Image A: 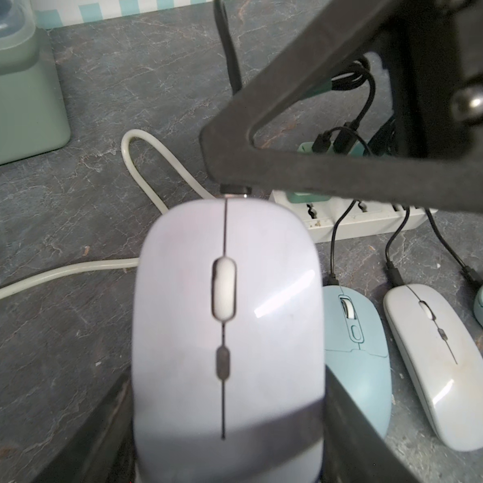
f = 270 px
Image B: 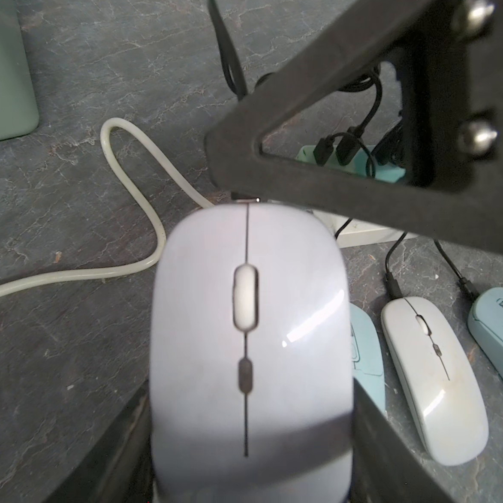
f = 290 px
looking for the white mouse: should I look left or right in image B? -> Right
